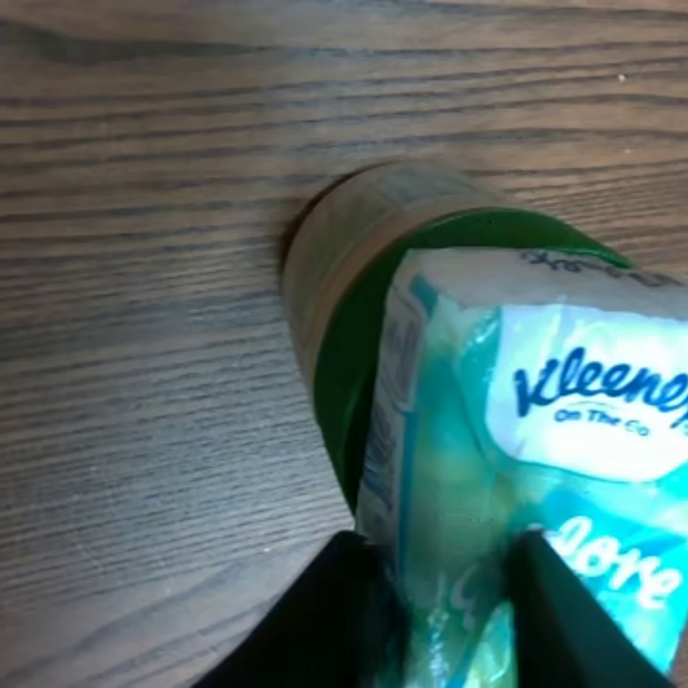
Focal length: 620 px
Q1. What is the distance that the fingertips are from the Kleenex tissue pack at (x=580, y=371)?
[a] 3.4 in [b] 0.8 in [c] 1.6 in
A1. [c]

